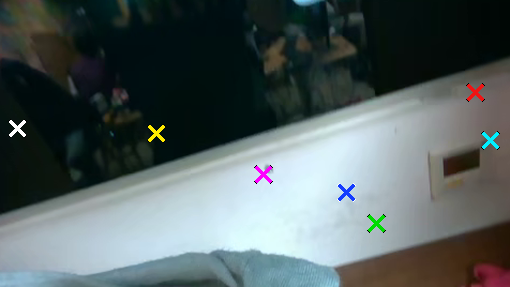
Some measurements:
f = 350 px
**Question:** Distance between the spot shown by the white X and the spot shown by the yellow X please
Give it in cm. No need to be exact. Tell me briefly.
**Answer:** Best guess: 26 centimeters.

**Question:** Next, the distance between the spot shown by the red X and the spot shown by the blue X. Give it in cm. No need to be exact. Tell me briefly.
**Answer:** It's about 33 centimeters.

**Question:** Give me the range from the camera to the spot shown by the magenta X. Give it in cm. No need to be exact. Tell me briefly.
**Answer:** Looks like 74 centimeters.

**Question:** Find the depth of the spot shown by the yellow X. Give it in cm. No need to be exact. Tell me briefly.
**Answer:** It's about 68 centimeters away.

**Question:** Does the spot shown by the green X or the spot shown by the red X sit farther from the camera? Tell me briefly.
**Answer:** I'd go with the spot shown by the green X.

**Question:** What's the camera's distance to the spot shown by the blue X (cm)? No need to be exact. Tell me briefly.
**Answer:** Somewhere near 78 centimeters.

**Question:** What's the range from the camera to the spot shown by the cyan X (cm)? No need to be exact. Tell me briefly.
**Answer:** Depth: 74 centimeters.

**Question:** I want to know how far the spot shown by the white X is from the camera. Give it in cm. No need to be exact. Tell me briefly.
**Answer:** The camera is 66 centimeters from the spot shown by the white X.

